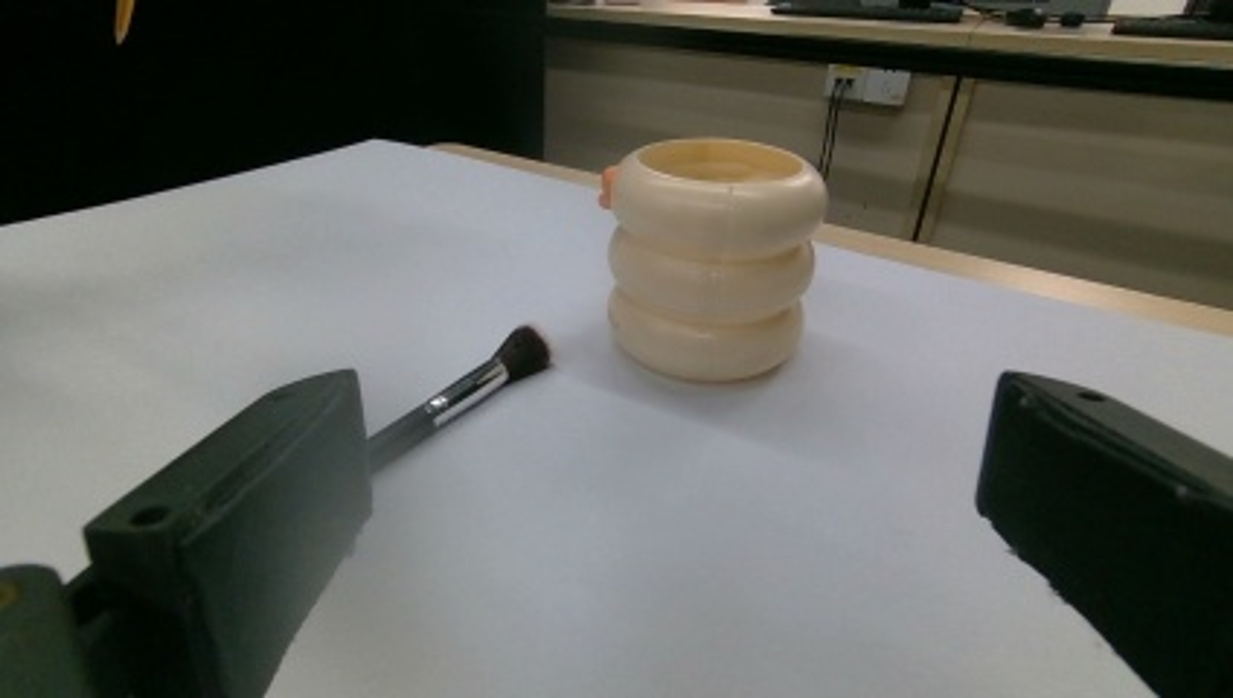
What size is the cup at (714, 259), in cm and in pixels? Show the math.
Real size ≈ 9.5 cm
Edges: (612, 240), (809, 278)
Size in the image = √((809 - 612)² + (278 - 240)²) = 201 px
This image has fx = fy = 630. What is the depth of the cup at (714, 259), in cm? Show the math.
Depth = focal length · real size / size in the image = 630 · 9.5 / 201 = 29.8 cm
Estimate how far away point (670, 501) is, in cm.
24.5
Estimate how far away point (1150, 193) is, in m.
1.229
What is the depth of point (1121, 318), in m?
0.376
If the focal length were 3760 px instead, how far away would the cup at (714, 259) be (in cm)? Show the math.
Depth = focal length · real size / size in the image = 3760 · 9.5 / 201 = 177.7 cm
